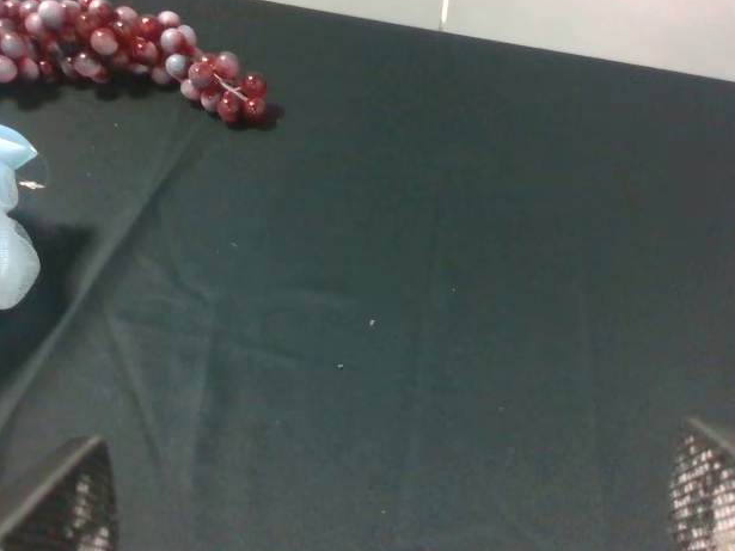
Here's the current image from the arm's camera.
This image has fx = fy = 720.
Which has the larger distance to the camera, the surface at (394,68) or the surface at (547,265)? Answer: The surface at (394,68)
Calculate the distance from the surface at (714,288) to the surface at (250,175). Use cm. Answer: 31.9 centimetres
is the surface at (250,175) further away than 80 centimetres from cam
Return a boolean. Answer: False
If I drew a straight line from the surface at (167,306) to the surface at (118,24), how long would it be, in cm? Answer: 24.4 centimetres
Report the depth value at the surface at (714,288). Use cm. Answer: 46.5 centimetres
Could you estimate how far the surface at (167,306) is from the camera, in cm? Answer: 43.9 centimetres
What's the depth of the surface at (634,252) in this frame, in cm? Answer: 48.2 centimetres
